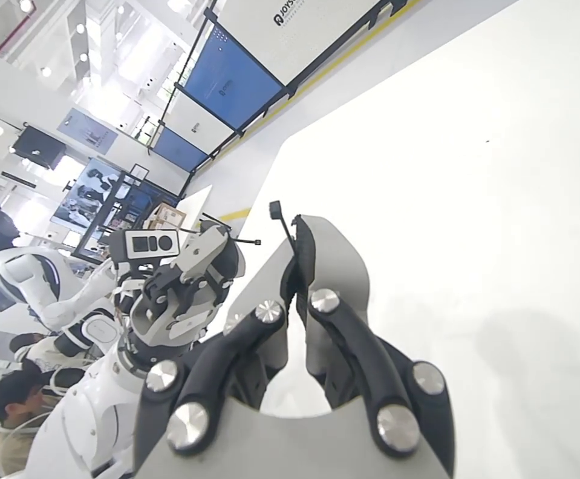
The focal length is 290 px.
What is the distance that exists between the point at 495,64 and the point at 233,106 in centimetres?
343.3

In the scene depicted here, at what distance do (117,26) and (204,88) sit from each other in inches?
147.90

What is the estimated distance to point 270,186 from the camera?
0.691m

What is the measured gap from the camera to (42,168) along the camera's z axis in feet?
15.741

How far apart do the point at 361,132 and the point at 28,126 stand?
583.2 centimetres

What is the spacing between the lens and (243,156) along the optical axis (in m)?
3.246

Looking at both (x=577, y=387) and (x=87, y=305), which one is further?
(x=87, y=305)

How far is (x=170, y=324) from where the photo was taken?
0.770ft

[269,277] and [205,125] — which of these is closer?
[269,277]

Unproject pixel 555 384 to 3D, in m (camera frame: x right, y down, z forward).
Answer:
(0.172, 0.093, 0.167)

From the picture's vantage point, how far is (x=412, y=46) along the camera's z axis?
155.2 cm

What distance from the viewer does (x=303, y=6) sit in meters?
2.115

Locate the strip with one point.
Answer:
[246,240]

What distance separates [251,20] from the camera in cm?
232.6

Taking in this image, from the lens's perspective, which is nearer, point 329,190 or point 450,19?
point 329,190

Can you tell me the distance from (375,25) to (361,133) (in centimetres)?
220.5

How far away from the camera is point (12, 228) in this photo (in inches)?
57.94

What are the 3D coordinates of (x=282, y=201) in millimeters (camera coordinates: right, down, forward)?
(-11, -84, 602)

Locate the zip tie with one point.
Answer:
(282, 226)
